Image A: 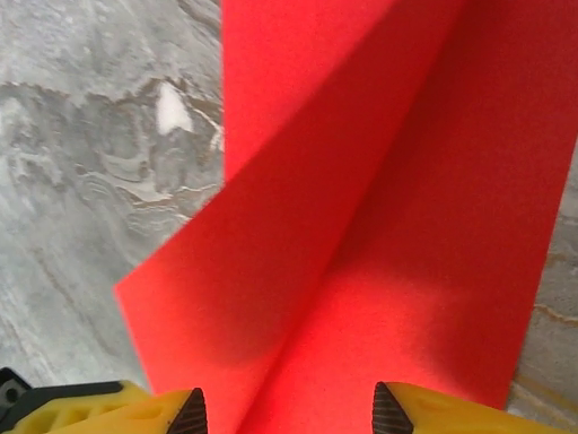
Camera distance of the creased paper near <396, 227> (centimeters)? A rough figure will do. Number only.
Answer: 10
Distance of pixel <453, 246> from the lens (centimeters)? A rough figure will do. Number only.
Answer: 9
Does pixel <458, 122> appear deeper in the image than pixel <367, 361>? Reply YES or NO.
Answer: NO
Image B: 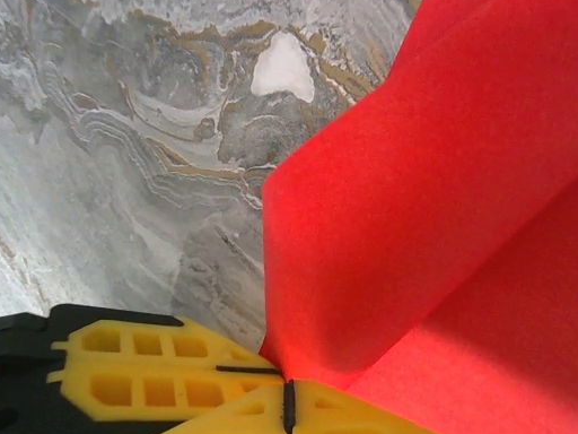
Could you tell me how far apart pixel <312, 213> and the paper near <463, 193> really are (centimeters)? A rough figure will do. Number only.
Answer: 3
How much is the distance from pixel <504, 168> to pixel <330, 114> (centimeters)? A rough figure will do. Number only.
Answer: 5
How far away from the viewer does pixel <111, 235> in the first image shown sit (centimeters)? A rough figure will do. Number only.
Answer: 22
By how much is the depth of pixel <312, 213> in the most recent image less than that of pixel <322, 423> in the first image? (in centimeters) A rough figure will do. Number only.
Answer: 4
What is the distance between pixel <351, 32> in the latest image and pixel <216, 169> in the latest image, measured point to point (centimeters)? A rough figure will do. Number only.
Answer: 6
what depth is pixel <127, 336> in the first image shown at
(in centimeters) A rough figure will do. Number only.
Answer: 23
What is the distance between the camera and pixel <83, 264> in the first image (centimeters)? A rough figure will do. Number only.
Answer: 25
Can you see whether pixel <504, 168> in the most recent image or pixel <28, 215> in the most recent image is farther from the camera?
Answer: pixel <28, 215> in the most recent image
